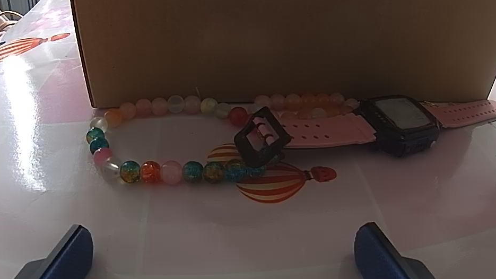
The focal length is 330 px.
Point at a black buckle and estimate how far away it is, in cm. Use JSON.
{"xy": [262, 139], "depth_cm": 17.2}
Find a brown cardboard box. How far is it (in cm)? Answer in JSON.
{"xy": [232, 3], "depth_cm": 17.6}
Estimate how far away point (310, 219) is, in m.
0.153
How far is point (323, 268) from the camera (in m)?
0.131
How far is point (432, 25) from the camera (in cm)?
18.6
